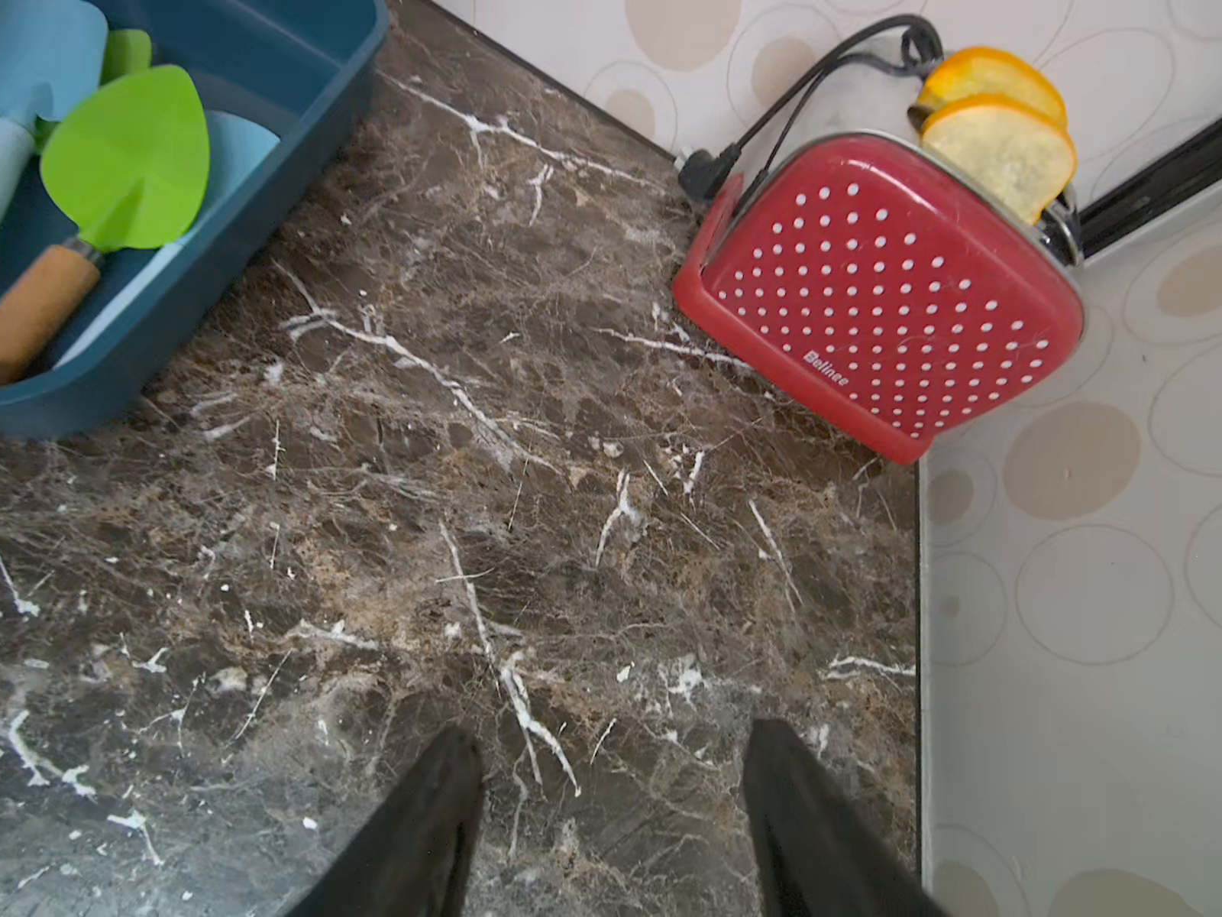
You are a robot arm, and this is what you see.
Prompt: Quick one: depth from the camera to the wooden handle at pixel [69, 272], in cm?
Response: 27.2cm.

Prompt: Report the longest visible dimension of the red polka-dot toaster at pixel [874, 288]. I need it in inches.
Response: 11.7in.

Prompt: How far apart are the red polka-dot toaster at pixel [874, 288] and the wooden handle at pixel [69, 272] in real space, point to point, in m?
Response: 0.482m.

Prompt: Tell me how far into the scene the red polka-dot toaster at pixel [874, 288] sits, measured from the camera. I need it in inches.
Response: 14.3in.

